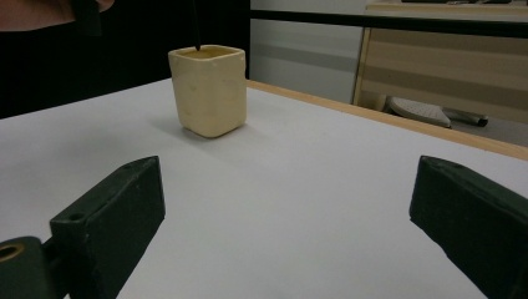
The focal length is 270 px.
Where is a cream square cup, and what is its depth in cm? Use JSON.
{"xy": [208, 70], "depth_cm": 32.3}
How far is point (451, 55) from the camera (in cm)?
118.8
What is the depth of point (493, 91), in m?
1.147
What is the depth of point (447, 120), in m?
1.677
